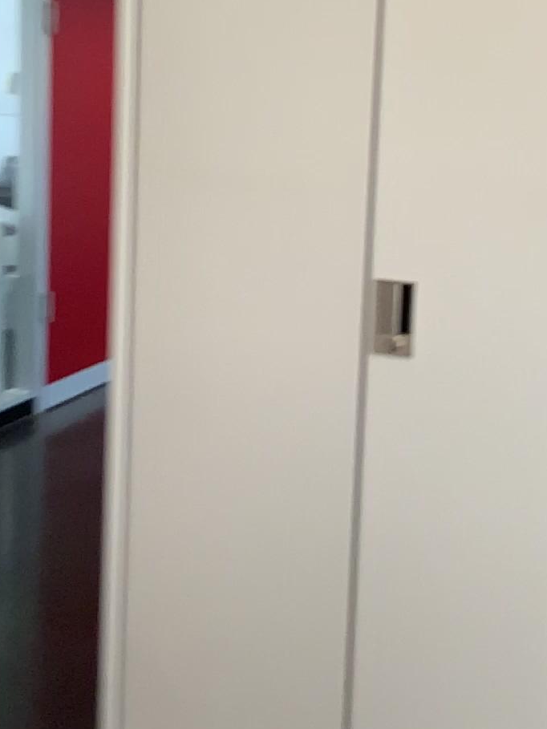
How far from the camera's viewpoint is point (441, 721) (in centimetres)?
229

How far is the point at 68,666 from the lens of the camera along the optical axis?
3030 millimetres

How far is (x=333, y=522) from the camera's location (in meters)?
2.30

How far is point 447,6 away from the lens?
2030mm

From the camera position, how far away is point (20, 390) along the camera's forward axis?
5.04m

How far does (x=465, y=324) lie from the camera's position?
2134 mm

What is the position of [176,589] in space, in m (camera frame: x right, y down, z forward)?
(-0.18, 0.42, 2.45)

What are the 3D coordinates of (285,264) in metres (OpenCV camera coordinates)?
(0.02, -0.18, 2.24)

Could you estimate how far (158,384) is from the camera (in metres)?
2.38

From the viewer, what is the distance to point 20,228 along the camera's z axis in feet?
16.2

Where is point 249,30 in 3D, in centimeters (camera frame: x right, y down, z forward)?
(-4, -58, 217)

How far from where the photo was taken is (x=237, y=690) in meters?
2.44
